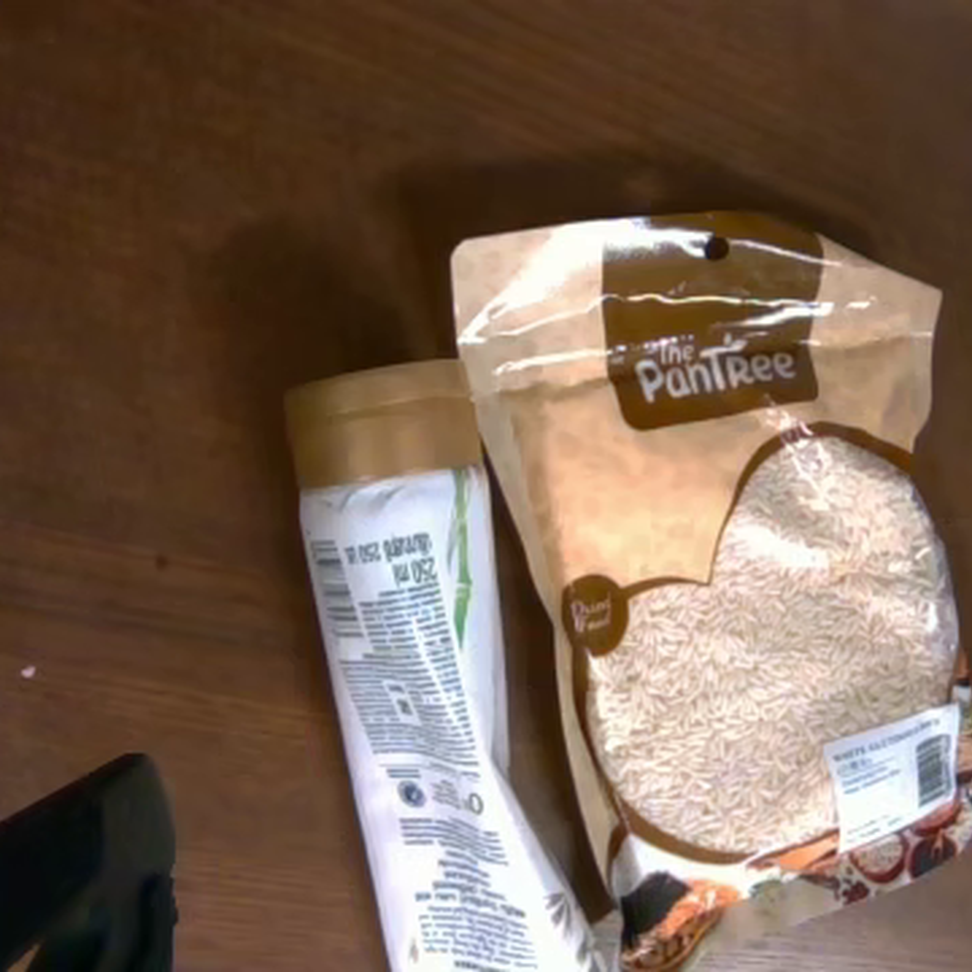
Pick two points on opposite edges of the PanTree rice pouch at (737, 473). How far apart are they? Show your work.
True size ≈ 22.3 cm
Endpoints: (671, 216), (849, 901)
Size in pixels = √((849 − 671)² + (901 − 216)²) = 708 px
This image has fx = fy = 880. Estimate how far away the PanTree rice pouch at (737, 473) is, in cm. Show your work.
Depth = focal length × true size / size in pixels = 880 × 22.3 / 708 = 27.7 cm
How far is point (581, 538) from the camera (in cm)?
25.9
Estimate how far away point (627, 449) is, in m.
0.265
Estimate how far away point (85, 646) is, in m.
0.233
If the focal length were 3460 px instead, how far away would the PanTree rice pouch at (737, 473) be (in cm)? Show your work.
Depth = focal length × true size / size in pixels = 3460 × 22.3 / 708 = 109.0 cm
